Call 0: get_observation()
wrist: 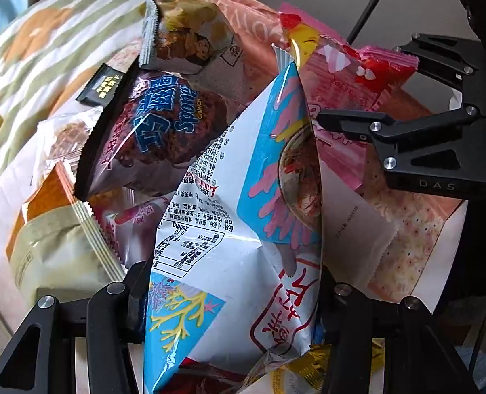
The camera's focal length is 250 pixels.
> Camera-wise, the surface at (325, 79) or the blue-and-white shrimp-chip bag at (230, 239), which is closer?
the blue-and-white shrimp-chip bag at (230, 239)
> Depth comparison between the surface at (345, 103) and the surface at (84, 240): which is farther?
the surface at (345, 103)
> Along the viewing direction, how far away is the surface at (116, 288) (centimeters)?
roughly 7.6 centimetres
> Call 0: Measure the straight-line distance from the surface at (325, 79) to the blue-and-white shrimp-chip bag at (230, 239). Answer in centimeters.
roughly 13.9 centimetres
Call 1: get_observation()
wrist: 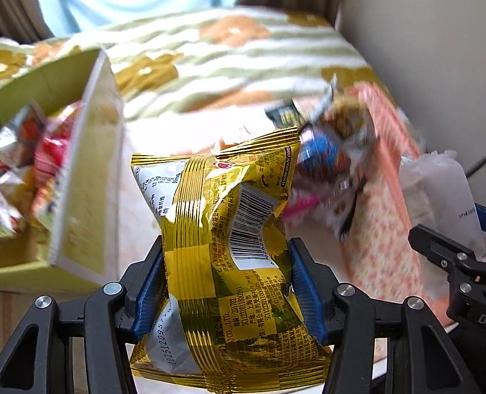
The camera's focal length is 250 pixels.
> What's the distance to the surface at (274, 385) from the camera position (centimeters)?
roughly 7.8 centimetres
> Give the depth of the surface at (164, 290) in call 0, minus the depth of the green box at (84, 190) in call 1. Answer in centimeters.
-12.7 centimetres
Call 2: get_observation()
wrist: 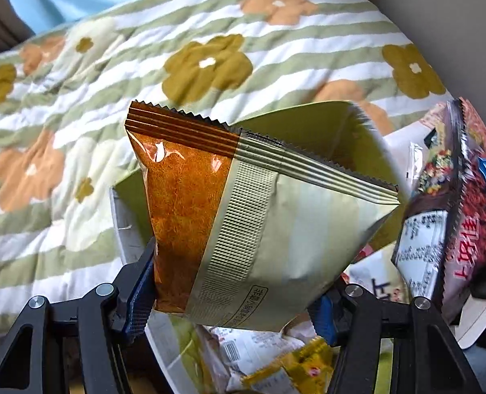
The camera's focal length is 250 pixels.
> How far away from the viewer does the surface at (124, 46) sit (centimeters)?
roughly 64.9 centimetres
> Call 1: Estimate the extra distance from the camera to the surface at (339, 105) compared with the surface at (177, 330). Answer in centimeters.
roughly 22.4 centimetres
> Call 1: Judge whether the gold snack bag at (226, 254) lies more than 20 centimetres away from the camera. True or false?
false
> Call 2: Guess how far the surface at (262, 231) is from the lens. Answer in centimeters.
roughly 7.3 centimetres
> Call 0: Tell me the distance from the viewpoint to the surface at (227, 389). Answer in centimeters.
roughly 6.4 centimetres
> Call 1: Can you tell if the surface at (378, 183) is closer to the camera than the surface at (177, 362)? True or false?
false
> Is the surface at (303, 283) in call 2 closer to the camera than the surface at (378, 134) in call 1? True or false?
true
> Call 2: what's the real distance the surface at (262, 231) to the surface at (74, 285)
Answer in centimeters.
roughly 56.4 centimetres
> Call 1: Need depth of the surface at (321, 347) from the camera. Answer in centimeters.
roughly 7.6 centimetres
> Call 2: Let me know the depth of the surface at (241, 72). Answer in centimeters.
roughly 61.9 centimetres
